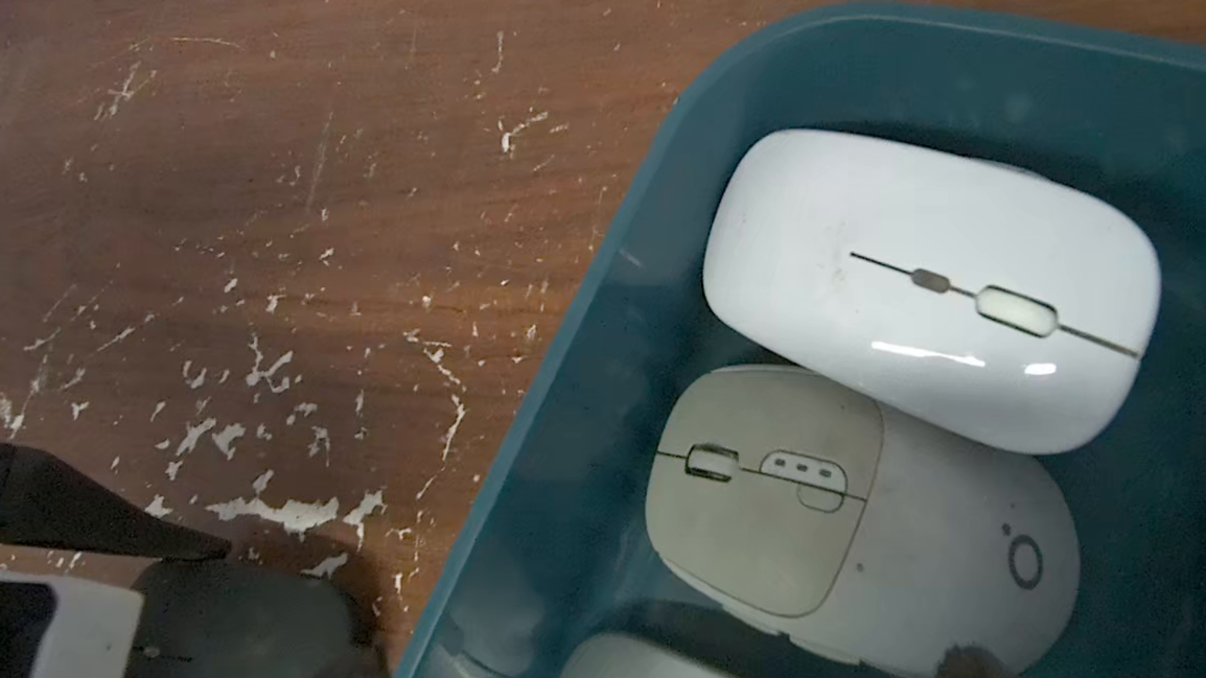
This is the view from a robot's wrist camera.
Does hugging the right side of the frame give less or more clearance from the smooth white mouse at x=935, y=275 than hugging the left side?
Less
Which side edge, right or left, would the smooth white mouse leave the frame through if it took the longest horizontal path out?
Left
